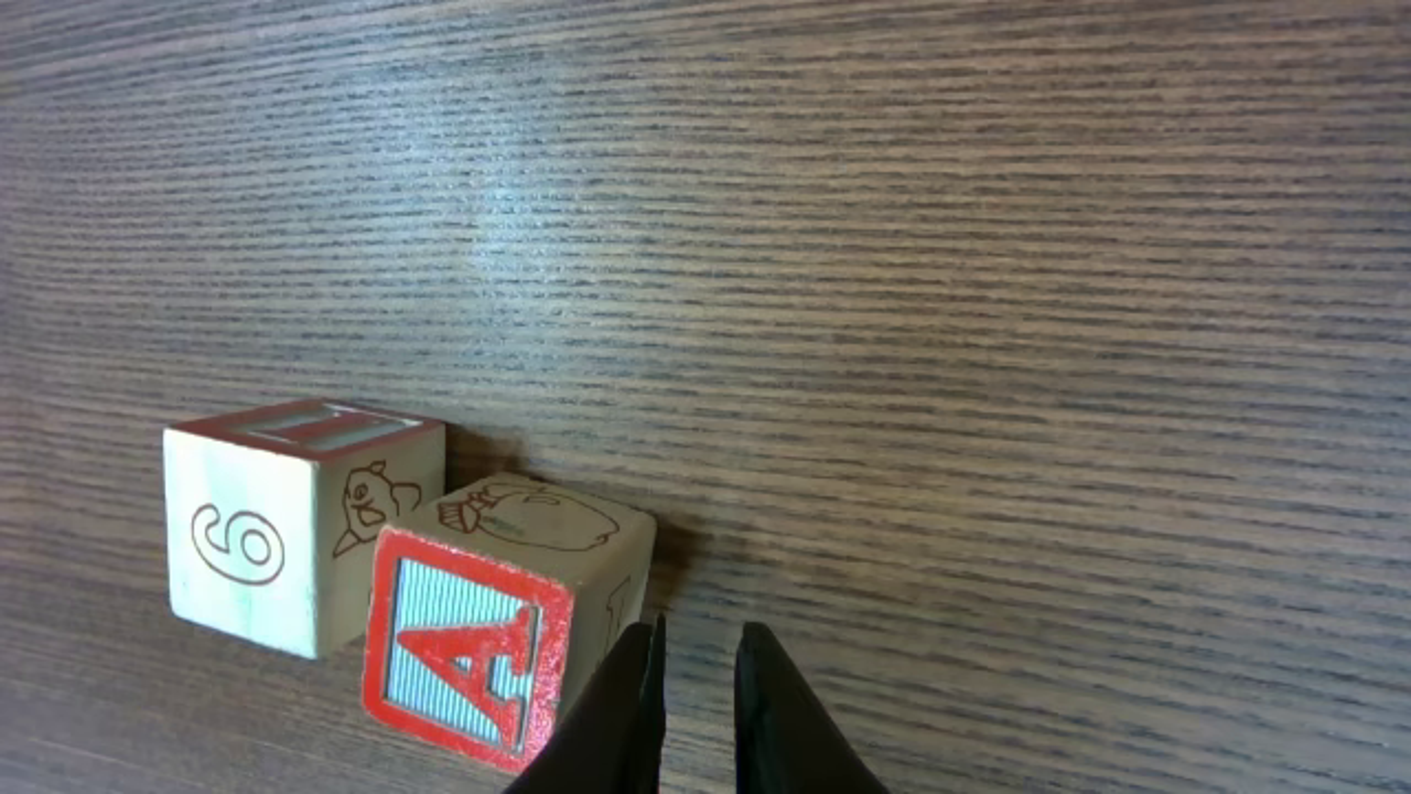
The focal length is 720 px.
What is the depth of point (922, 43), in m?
0.095
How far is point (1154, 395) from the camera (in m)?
0.093
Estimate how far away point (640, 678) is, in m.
0.076
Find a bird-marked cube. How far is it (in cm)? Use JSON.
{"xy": [512, 563], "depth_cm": 9.1}
